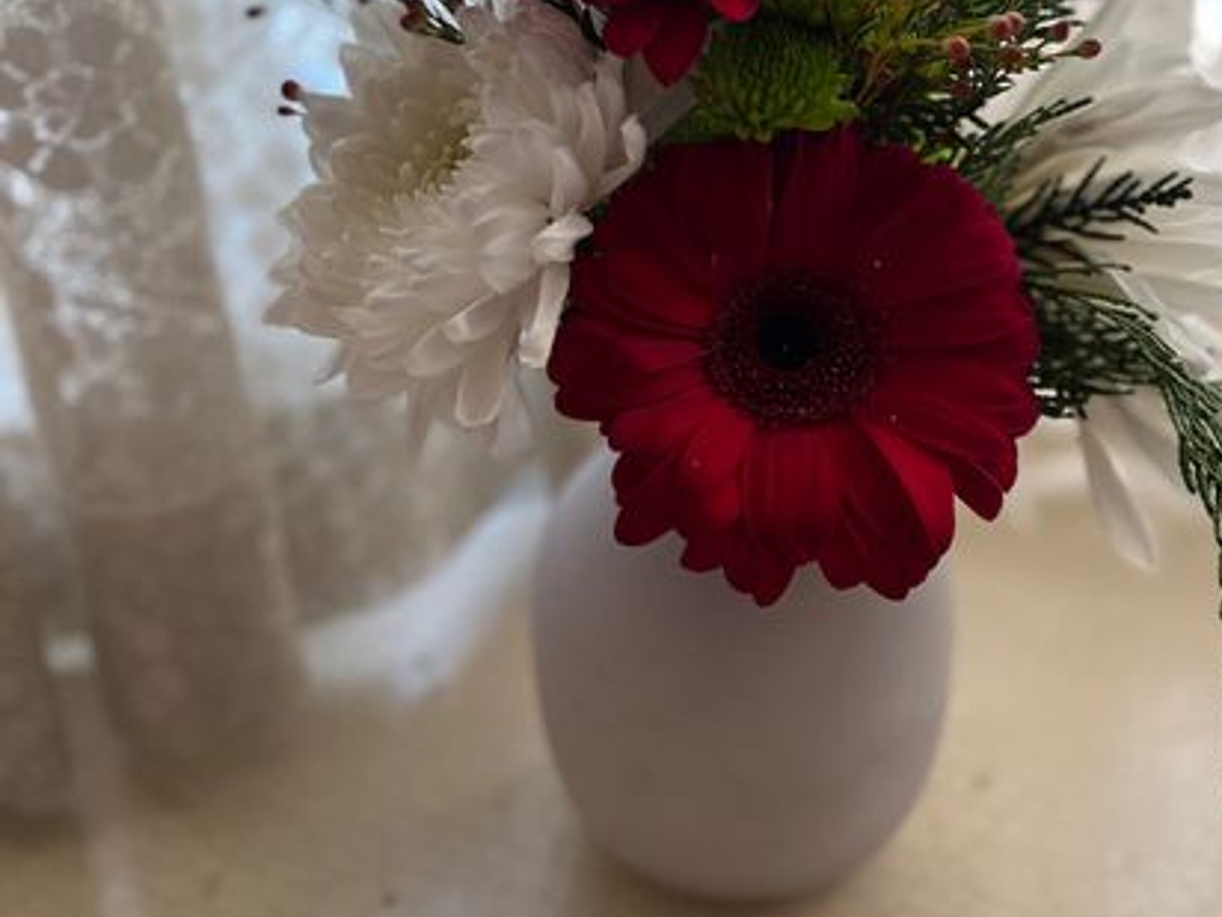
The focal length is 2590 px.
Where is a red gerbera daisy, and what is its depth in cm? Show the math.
Pixel: (799, 360)
Endpoints: (579, 259), (1012, 449)
Apparent size = √((1012 − 579)² + (449 − 259)²) = 473 px
Physical size ≈ 9.4 cm
Depth = focal length × physical size ÷ apparent size = 2590 × 9.4 ÷ 473 = 51.5 cm
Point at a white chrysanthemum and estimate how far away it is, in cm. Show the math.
Pixel: (1149, 256)
Endpoints: (1125, 7), (1149, 559)
Apparent size = √((1149 − 1125)² + (559 − 7)²) = 553 px
Physical size ≈ 11.8 cm
Depth = focal length × physical size ÷ apparent size = 2590 × 11.8 ÷ 553 = 55.3 cm
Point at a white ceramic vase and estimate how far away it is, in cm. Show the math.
Pixel: (731, 710)
Endpoints: (535, 609), (909, 799)
Apparent size = √((909 − 535)² + (799 − 609)²) = 419 px
Physical size ≈ 9.3 cm
Depth = focal length × physical size ÷ apparent size = 2590 × 9.3 ÷ 419 = 57.5 cm
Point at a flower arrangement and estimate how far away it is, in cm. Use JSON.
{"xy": [740, 123], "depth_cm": 51.4}
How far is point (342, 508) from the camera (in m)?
0.707
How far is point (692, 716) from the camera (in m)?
0.566
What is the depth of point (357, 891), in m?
0.628
